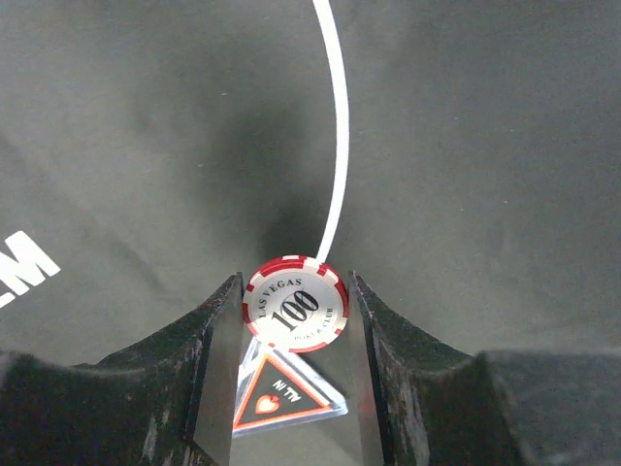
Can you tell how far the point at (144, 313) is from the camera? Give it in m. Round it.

0.18m

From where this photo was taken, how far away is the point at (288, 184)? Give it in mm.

161mm

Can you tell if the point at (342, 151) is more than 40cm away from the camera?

No

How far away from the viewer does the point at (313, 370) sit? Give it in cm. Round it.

20cm

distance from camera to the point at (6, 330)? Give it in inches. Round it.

7in

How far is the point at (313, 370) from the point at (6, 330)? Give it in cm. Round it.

14cm

